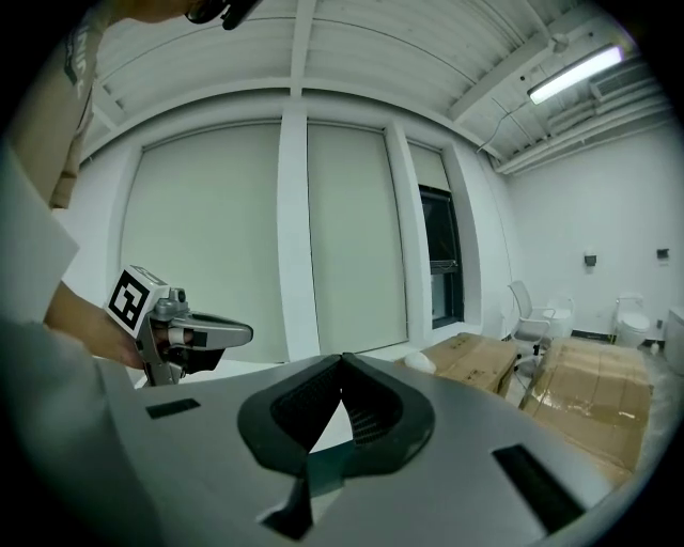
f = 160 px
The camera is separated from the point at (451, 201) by 165.2cm.
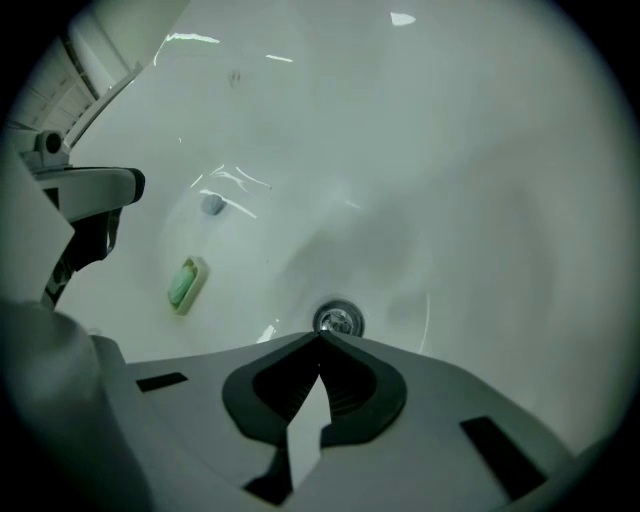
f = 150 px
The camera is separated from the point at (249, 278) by 25.9cm.
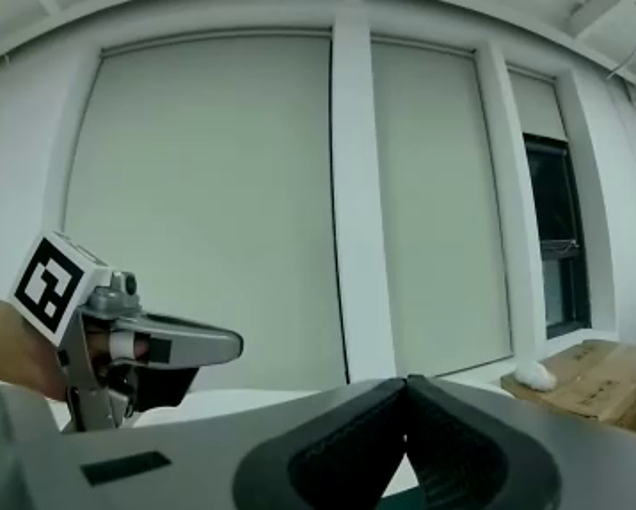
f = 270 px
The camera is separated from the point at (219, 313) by 134.0cm.
